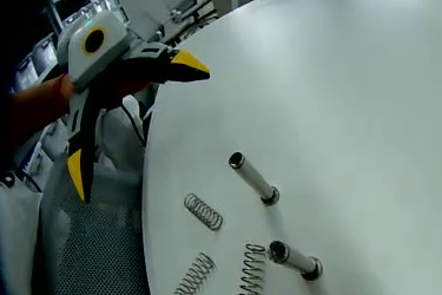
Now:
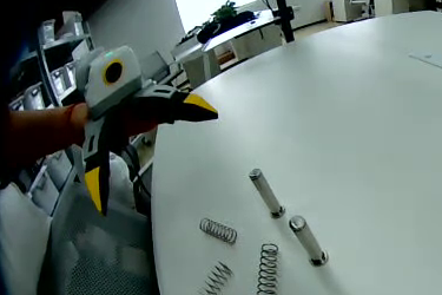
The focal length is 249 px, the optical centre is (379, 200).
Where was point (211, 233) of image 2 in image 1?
[196, 213]
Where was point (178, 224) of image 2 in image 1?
[166, 194]
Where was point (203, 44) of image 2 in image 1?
out of view
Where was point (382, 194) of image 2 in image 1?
[401, 195]
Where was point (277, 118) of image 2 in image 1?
[288, 66]
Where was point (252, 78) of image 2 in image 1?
[271, 14]
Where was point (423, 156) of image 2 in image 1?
out of view
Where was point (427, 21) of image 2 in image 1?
out of view
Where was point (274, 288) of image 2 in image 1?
out of view
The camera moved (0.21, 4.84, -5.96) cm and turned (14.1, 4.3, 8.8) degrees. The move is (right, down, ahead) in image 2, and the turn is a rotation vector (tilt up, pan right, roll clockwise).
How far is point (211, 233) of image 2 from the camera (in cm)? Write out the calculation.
Match in image 1: (196, 213)
Lens distortion: too large to triangulate
Depth ≈ 22.5 cm
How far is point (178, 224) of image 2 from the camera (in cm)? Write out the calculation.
Match in image 1: (166, 194)
Lens distortion: too large to triangulate
Depth ≈ 24.0 cm
